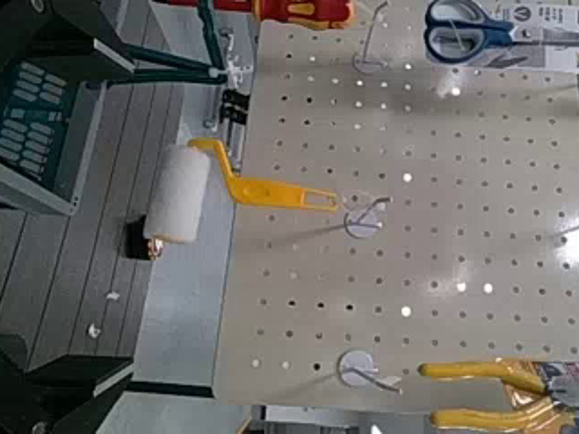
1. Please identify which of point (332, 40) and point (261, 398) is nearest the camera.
point (261, 398)
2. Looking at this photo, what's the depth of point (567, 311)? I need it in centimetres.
37.9cm
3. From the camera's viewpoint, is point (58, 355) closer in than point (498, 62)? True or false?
false
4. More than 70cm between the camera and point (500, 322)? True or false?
false
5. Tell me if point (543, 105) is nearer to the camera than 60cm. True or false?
true
